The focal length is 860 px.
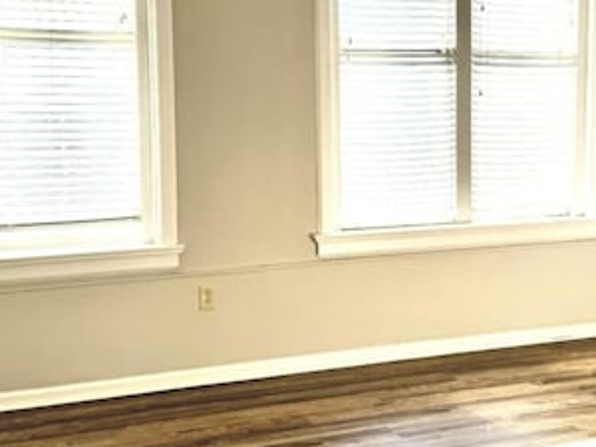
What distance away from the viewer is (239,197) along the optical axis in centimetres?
399

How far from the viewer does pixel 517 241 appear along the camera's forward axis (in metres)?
4.51

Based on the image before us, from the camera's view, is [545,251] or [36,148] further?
[545,251]

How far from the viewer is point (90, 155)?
3.79 m

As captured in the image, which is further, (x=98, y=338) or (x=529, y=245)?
(x=529, y=245)

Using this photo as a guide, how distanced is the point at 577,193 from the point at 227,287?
2.02 m

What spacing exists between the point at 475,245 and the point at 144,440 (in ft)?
6.48

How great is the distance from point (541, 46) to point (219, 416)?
2.53 meters

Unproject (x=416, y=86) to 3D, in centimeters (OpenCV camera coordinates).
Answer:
(60, -69, 429)

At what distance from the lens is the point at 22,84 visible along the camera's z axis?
12.0 feet

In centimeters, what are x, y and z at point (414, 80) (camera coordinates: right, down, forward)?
(59, -72, 428)

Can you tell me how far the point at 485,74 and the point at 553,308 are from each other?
1.33 meters

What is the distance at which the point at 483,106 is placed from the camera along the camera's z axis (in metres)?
4.43

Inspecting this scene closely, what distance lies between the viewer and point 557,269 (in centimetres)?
463

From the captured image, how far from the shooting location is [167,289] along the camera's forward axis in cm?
393

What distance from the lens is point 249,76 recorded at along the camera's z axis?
393 cm

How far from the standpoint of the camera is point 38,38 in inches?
144

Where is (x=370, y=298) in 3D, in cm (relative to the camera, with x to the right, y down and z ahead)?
(36, 37, 428)

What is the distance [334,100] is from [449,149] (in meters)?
0.71

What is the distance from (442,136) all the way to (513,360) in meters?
1.19

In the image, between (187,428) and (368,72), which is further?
(368,72)
